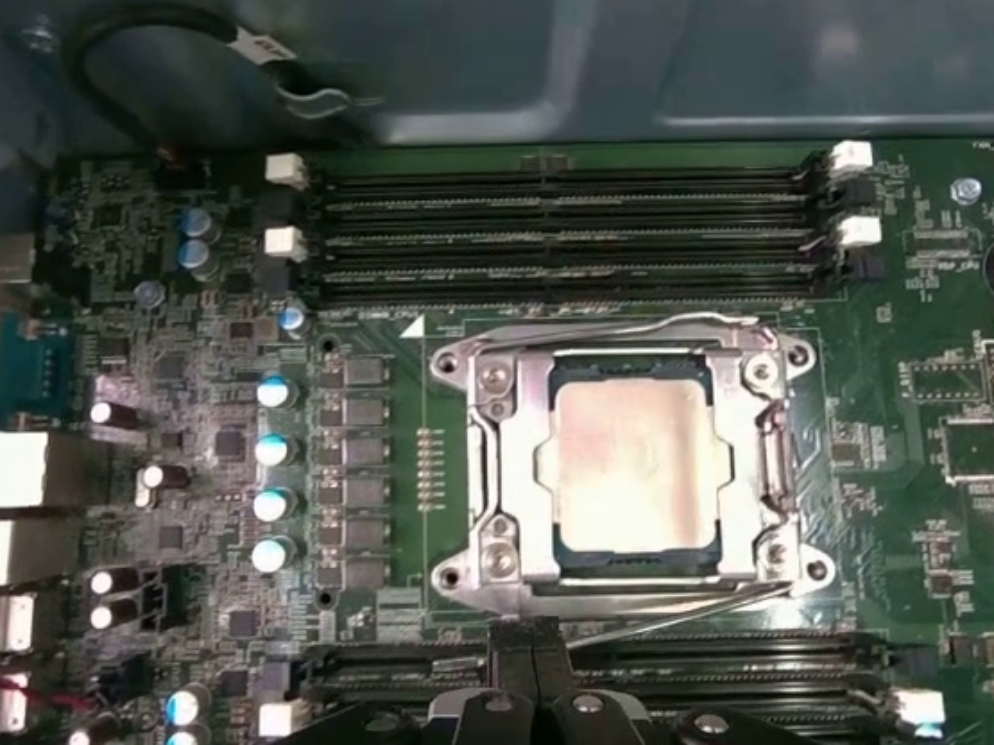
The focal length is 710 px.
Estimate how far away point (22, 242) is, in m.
0.170
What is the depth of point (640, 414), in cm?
18.1
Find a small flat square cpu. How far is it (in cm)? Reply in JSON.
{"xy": [631, 466], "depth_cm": 17.8}
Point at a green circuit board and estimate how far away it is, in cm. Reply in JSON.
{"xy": [973, 462], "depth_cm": 18.6}
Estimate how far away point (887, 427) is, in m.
0.188
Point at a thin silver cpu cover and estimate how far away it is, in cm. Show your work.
Location: (513, 462)
Edge pixels: (468, 479), (790, 458)
Apparent span = √((790 - 468)² + (479 - 458)²) = 323 px
Real span ≈ 8.2 cm
Distance = focal length × real span / apparent span = 710 × 8.2 / 323 = 18.0 cm
